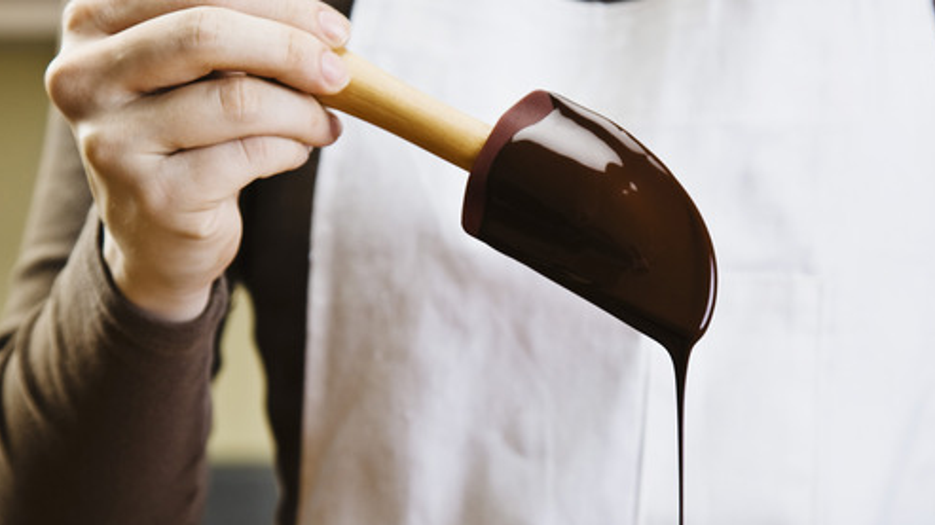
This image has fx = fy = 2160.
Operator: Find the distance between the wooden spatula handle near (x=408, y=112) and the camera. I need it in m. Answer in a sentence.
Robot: Along the camera's viewing axis, the wooden spatula handle near (x=408, y=112) is 0.768 meters out.
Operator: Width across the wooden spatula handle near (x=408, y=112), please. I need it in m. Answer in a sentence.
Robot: A grasp on the wooden spatula handle near (x=408, y=112) requires a jaw opening of about 0.018 meters.
